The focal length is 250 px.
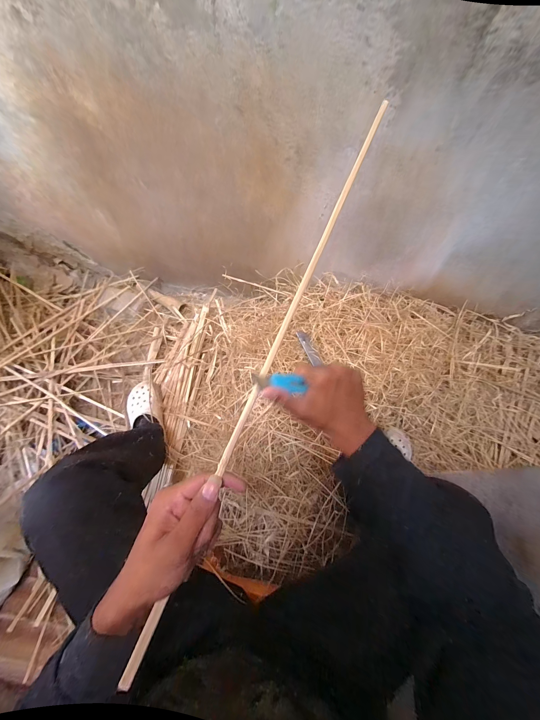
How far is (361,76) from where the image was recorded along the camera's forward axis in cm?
45.2

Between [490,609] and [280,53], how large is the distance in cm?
83.8

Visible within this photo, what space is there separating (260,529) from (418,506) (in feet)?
1.50

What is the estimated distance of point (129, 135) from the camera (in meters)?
0.64

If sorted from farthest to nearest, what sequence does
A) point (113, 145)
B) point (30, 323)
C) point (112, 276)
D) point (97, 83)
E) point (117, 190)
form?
point (112, 276) > point (30, 323) > point (117, 190) > point (113, 145) > point (97, 83)

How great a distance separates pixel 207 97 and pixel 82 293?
935mm

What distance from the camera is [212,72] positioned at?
0.49m

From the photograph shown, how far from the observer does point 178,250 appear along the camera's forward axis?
973mm

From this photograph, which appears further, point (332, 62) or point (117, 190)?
point (117, 190)

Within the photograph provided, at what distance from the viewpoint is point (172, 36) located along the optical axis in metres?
0.46

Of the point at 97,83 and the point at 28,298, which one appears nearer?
the point at 97,83

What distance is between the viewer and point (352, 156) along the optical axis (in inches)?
22.14

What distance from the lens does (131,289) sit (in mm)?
1143

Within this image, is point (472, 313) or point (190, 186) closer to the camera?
point (190, 186)

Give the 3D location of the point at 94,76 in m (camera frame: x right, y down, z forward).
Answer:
(-0.380, -0.613, 0.547)

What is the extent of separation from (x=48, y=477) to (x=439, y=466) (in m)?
0.89

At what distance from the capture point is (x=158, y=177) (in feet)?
2.38

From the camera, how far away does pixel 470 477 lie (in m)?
0.45

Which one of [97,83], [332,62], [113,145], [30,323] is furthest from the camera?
[30,323]

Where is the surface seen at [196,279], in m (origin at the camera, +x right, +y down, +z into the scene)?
(-0.314, -0.346, 1.081)

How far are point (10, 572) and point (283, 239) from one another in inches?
46.31

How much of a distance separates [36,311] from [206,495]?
4.146ft

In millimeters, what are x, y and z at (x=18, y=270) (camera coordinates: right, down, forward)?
(-1285, -460, 1293)
